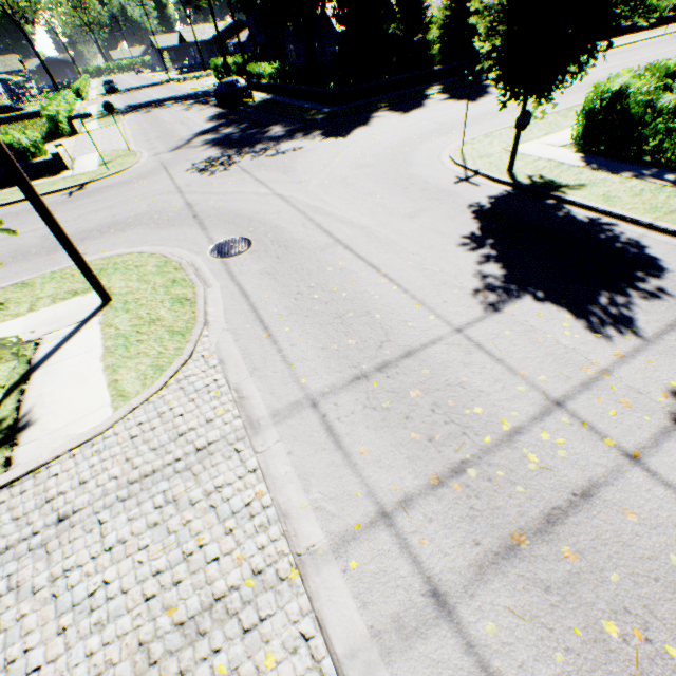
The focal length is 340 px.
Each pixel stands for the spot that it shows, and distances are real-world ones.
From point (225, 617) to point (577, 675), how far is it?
2.98 m

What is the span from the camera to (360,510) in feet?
12.3

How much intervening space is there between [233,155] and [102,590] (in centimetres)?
1678

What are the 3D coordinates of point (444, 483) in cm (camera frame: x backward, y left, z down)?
(-385, -121, 165)

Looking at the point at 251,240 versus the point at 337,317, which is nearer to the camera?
the point at 337,317

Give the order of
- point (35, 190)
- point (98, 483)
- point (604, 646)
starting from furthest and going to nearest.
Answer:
point (35, 190) > point (98, 483) > point (604, 646)

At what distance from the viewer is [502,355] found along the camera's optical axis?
512 centimetres

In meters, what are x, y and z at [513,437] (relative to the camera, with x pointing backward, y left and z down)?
(-4.15, -2.16, 1.23)

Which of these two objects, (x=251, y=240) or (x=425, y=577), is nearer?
(x=425, y=577)

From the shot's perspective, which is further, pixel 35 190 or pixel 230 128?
pixel 230 128

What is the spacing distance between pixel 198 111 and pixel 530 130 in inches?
1034

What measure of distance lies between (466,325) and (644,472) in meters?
2.86

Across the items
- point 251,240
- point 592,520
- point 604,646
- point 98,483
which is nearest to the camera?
point 604,646

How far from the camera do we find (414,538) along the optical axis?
11.4 ft

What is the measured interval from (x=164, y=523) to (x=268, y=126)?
21.8 metres

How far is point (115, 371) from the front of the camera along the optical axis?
18.9 ft

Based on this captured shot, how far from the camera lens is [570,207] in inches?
328

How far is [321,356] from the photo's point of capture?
5555mm

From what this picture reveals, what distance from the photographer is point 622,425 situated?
13.5 ft

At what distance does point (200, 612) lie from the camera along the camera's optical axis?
3217 mm

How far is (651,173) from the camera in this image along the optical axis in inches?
351

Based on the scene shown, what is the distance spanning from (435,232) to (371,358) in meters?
4.38

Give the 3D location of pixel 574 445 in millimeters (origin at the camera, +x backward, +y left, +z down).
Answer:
(-3998, -2792, 1268)
